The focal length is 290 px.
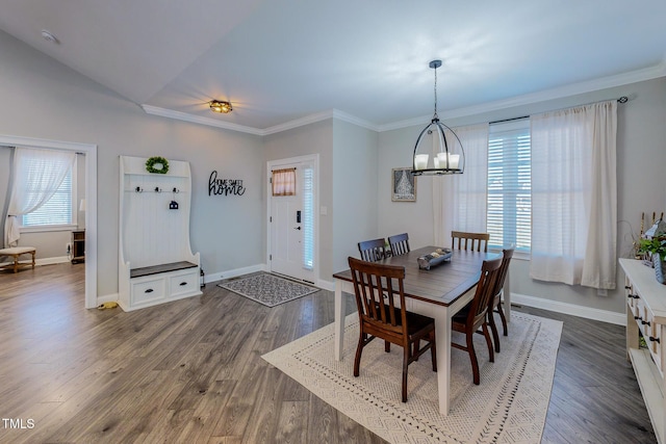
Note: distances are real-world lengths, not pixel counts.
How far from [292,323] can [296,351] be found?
0.61 meters

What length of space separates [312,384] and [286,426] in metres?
0.43

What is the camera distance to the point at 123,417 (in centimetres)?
182

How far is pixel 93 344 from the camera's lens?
2715 mm

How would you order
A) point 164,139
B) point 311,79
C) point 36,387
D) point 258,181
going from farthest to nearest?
point 258,181 > point 164,139 > point 311,79 > point 36,387

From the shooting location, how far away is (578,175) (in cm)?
331

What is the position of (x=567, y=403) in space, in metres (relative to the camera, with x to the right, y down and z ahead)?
(1.57, 1.22, 1.95)

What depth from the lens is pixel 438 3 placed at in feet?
6.50

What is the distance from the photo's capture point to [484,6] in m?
2.00

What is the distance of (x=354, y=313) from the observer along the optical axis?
141 inches

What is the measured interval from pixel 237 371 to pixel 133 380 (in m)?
0.76

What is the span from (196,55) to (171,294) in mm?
2946

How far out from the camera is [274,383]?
219 centimetres

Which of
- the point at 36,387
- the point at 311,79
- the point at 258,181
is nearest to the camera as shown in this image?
the point at 36,387

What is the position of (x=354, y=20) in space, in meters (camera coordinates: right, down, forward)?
(0.16, -1.50, 2.17)

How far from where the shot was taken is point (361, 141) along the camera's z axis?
476 centimetres

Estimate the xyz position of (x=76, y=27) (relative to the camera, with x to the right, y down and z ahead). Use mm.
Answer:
(-2360, -1790, 2682)

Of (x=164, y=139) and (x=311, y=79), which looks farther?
(x=164, y=139)

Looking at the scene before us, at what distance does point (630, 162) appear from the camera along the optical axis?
308 cm

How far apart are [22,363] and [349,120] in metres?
4.42

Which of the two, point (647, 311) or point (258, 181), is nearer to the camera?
point (647, 311)

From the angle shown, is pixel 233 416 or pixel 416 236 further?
pixel 416 236

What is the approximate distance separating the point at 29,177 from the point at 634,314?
9.00m
